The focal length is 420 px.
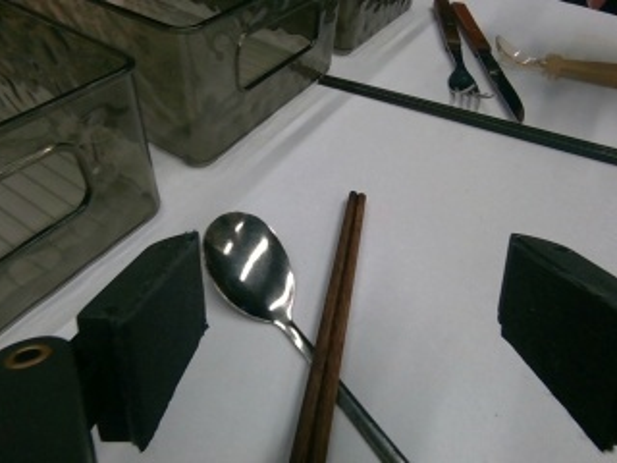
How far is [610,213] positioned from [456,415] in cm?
17.2

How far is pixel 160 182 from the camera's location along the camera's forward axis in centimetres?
22.5

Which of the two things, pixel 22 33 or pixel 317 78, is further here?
pixel 317 78

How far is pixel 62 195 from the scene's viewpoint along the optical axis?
0.210 metres

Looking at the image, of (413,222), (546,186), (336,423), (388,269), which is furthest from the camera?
(546,186)

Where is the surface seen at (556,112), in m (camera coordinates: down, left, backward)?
(-0.091, -0.190, -0.315)

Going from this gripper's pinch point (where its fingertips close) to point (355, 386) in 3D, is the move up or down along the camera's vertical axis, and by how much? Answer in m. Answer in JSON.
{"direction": "down", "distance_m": 0.053}

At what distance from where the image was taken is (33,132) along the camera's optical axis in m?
0.133

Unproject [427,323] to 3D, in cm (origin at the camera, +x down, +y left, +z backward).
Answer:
(4.1, -5.3, -18.5)

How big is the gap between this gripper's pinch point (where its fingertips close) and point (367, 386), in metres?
0.074

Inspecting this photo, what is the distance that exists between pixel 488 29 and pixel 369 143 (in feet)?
0.787

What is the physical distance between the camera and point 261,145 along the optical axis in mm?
253

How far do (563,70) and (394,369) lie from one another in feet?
1.048

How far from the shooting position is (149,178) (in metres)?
0.192

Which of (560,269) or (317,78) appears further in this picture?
(317,78)

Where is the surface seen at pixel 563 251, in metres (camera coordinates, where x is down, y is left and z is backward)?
(0.004, -0.052, -0.084)

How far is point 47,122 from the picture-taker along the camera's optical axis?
0.444ft

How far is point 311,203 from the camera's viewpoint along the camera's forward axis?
0.226 m

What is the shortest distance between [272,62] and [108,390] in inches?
9.49

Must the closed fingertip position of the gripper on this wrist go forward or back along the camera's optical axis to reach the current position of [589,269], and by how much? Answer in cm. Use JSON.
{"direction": "back", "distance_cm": 3.7}

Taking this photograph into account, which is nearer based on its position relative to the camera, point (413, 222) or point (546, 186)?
point (413, 222)

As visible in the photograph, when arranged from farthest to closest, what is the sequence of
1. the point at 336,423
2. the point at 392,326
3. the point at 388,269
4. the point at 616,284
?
the point at 388,269 → the point at 392,326 → the point at 336,423 → the point at 616,284

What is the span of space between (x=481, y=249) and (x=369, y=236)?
59 mm

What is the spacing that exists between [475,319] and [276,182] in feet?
0.406

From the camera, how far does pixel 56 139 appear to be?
141 mm

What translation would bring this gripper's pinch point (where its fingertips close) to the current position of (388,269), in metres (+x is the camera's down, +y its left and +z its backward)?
(0.011, -0.027, -0.089)

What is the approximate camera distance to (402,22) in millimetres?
395
